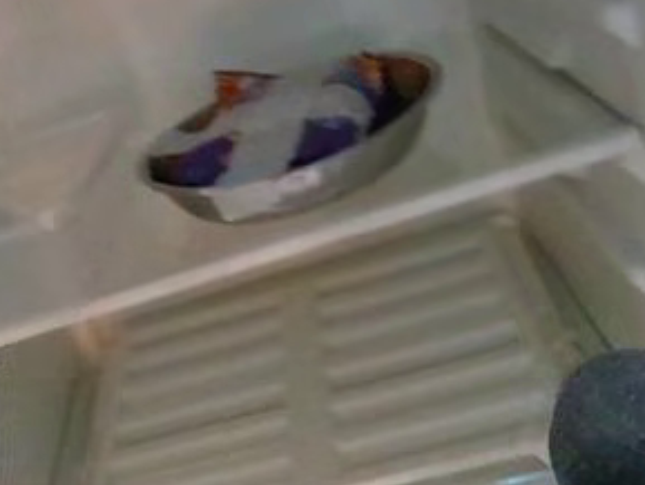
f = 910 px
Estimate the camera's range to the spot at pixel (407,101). 47.5 centimeters.
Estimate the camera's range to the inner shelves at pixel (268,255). 43.8 centimeters.
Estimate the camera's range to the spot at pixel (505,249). 67.1 centimeters.
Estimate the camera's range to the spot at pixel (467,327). 60.5 centimeters.
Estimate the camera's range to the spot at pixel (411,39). 65.8 centimeters.
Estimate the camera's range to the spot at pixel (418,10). 65.1 centimeters.
